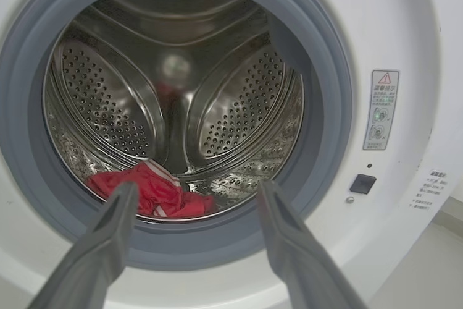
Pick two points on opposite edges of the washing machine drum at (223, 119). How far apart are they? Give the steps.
Real span: about 33.4 cm
Edge pixels: (0, 142), (351, 106)
Span in the image = sqrt((351 - 0)^2 + (142 - 106)^2) = 353 px
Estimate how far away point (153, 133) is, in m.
0.695
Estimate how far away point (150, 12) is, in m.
0.565
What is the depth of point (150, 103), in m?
0.658
